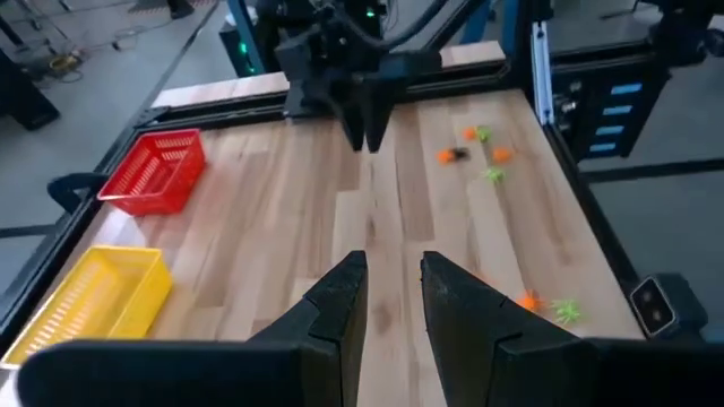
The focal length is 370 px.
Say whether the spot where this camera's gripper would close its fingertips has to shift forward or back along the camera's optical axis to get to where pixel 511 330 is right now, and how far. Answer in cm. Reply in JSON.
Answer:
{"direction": "back", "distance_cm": 4.7}

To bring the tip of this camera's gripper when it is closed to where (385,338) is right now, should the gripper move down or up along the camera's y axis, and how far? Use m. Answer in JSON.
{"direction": "down", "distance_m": 0.121}

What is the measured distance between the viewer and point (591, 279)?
39.4cm

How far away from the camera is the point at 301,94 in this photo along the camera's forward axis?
2.283 ft

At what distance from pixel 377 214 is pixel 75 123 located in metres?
3.114

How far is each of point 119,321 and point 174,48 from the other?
361.4cm

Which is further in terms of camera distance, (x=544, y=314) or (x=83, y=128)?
(x=83, y=128)

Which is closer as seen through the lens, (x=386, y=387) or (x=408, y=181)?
(x=386, y=387)

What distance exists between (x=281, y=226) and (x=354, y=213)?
0.106 meters

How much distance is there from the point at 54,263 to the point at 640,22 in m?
3.150

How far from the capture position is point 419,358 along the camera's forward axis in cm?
36.9

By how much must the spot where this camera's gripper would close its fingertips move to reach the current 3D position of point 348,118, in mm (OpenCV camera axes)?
(-27, -117, 296)

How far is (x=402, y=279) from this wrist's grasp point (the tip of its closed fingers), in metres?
0.331

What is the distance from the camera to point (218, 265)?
19.33 inches

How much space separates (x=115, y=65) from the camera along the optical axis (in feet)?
10.702

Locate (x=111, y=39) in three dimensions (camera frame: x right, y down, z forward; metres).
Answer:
(-2.550, -1.693, 3.658)

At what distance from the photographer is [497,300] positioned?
0.074 metres

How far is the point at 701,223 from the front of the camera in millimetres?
1302

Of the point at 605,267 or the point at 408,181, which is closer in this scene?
the point at 605,267

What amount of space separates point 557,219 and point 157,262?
1.612 feet

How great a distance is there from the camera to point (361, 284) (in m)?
0.084

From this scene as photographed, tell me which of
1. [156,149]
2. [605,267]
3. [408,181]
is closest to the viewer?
[605,267]

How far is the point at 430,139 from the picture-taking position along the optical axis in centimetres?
59.1

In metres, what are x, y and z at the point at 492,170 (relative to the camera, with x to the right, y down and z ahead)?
(0.183, -0.052, 0.522)

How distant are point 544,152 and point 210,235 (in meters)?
0.498

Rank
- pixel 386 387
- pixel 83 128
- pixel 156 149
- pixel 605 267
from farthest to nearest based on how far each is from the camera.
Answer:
1. pixel 83 128
2. pixel 156 149
3. pixel 605 267
4. pixel 386 387

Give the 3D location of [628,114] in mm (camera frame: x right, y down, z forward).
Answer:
(482, -168, 662)
